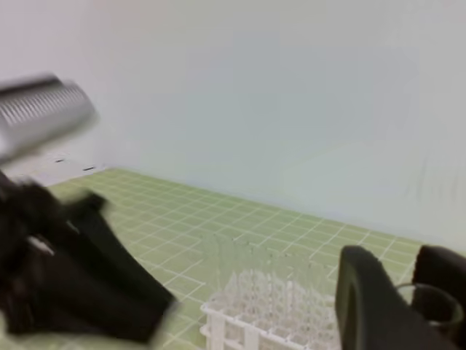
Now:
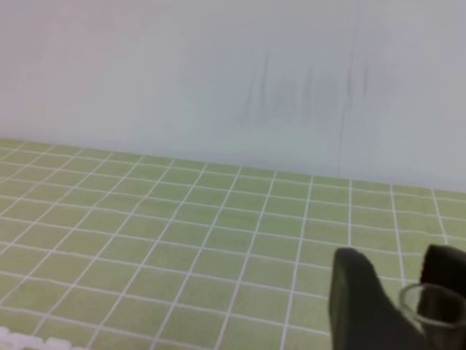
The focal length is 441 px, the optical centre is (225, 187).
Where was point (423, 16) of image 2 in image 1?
out of view
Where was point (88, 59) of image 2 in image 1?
[300, 152]
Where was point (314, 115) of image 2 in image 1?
[459, 204]
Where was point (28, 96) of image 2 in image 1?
[255, 171]
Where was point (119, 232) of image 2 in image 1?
[309, 259]
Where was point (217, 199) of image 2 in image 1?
[377, 253]
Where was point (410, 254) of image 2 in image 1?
out of view
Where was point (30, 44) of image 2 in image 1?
[265, 140]
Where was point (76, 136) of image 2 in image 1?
[280, 200]
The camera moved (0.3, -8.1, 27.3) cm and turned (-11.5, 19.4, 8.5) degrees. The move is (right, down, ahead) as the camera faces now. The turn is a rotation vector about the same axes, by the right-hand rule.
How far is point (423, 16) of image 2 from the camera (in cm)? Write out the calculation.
Match in image 1: out of view, so can't triangulate
Depth by eye ≈ 43.9 cm
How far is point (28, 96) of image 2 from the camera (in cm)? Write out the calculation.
Match in image 1: (255, 171)
Lens distortion: small
Corrected for the turn = (255, 171) rotated by (11.5, -19.4, -8.5) degrees = (91, 85)
Shift in x = 91 - 28 = 63 px
Pixels from centre = 91 - 225 = -134 px
Depth = (focal length * move right - pixels from centre * move ahead) / shift = (441 * 0.3 - (-134) * 27.3) / 63 = (132.3 - (-3658.2)) / 63 = 3790.5 / 63 = 60.2 cm
